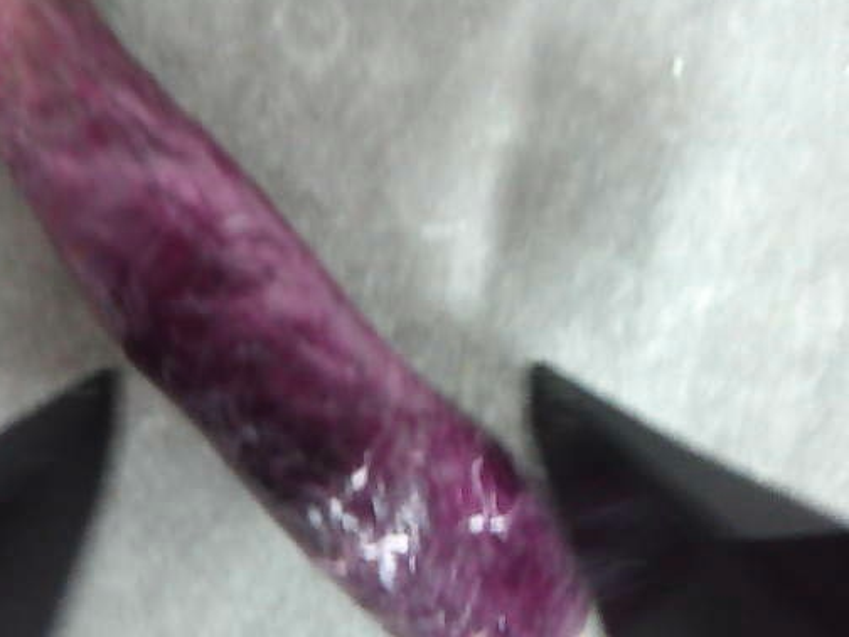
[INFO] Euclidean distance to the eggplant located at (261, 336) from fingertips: 23 mm
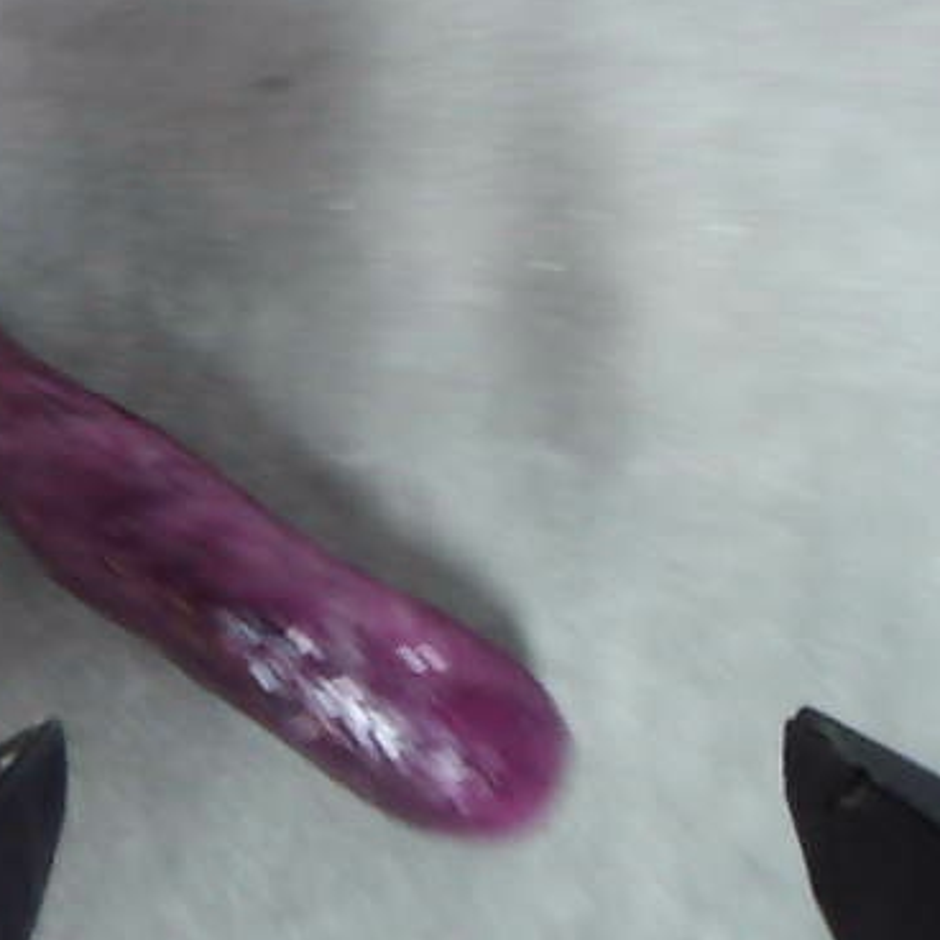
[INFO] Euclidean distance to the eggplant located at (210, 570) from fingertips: 85 mm
